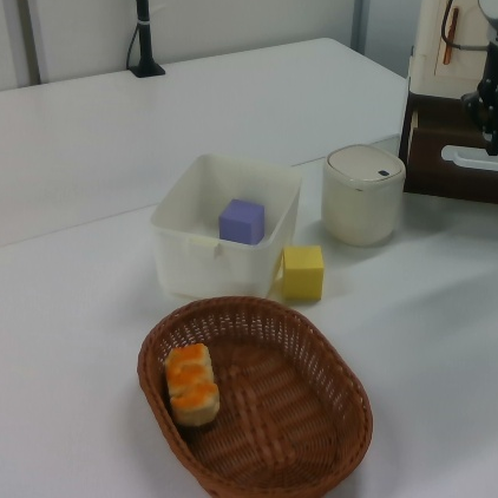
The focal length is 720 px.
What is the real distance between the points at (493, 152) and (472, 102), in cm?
9.8
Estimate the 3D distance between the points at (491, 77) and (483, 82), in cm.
2.3
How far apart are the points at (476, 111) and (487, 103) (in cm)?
2.1
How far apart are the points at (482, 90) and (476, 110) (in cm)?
3.2
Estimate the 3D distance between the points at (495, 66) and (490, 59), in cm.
1.5
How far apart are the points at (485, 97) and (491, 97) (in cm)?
0.9
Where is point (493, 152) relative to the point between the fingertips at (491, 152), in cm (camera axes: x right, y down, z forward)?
0.1, 0.1, -1.2
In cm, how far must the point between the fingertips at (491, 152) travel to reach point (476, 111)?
8.7
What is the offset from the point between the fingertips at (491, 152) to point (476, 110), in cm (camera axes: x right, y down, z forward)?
-3.5, -5.9, -5.6
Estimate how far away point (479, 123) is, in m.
1.092
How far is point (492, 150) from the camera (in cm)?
112.2
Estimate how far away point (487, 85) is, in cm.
106.1
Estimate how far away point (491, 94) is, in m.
1.069
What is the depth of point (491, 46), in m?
1.044
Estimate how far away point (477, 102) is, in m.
1.081
